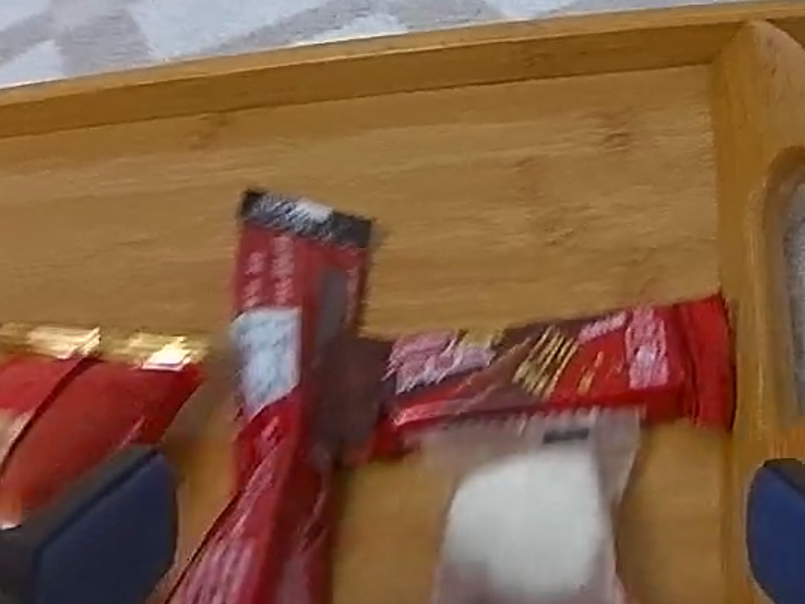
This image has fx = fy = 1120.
Q: With the camera as the reference point, is the small white candy @ (523,523) closer or farther than the tray @ (615,157)?
A: Closer
Q: Is the small white candy @ (523,523) too wide for a 2 centimeters grip? True or false?
A: True
Q: With the tray @ (615,157) as the fixed target, is the small white candy @ (523,523) moved down or up in the image?
A: Up
